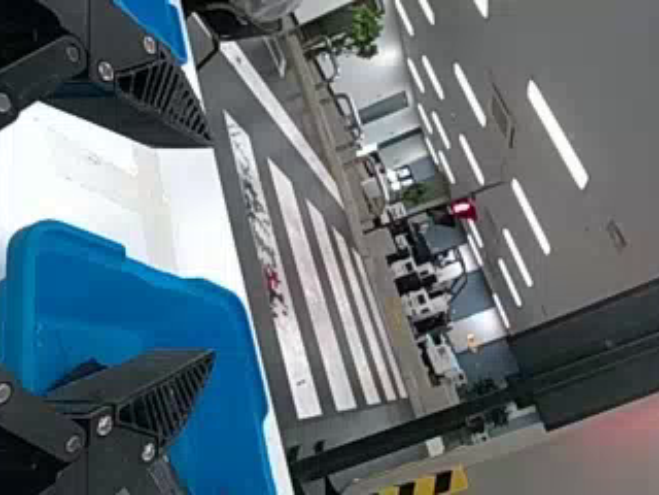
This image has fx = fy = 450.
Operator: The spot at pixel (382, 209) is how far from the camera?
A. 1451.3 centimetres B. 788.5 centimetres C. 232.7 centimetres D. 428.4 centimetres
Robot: B
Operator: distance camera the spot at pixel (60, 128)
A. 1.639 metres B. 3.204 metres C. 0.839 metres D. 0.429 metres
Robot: D
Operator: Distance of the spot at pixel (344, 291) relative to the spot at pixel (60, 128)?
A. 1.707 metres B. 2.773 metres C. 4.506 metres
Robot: C
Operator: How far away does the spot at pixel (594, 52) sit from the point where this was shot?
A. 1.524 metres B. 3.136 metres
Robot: B
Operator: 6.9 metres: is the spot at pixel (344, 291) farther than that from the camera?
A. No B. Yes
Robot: A
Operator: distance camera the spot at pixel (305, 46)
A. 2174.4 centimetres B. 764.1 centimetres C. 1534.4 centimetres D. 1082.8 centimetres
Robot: B
